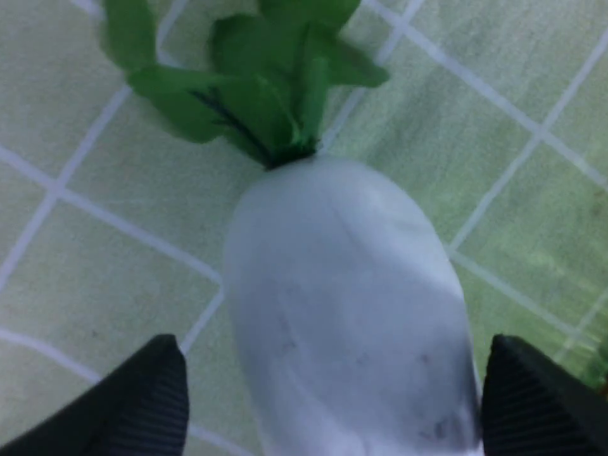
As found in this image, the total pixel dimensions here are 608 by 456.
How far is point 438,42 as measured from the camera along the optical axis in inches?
5.62

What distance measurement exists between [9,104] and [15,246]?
3.3cm

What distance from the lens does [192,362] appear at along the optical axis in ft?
0.496

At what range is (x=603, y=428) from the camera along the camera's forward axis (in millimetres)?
79

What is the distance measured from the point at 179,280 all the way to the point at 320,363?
0.058 m

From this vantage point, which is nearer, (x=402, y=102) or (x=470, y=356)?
(x=470, y=356)

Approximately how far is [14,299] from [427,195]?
0.107m

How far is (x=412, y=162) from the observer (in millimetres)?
148

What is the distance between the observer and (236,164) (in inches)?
5.61

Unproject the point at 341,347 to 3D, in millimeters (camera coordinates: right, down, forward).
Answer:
(7, 21, 102)

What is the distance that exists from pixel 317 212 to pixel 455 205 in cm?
5.6

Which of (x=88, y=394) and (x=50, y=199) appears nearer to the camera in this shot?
(x=88, y=394)

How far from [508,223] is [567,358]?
0.150ft

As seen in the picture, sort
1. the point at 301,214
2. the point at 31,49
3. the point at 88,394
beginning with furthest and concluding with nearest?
the point at 31,49 → the point at 301,214 → the point at 88,394

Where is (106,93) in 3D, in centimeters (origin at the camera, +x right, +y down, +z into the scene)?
(-4.6, -3.1, 13.6)

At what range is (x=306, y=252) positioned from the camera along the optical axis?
0.108m

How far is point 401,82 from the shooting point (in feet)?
0.471

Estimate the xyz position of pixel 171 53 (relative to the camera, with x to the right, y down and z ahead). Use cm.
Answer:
(-3.1, -4.1, 13.6)

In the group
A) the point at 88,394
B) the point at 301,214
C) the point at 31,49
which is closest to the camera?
the point at 88,394

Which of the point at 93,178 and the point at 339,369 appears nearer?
the point at 339,369

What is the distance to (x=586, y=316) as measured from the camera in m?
0.162

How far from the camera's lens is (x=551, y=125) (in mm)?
150

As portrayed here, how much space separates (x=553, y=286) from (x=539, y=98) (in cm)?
5.2
